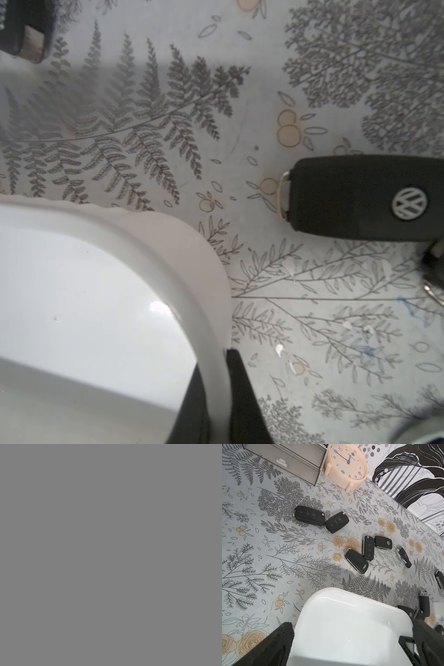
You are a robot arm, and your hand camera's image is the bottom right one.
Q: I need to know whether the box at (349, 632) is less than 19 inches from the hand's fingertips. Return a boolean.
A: true
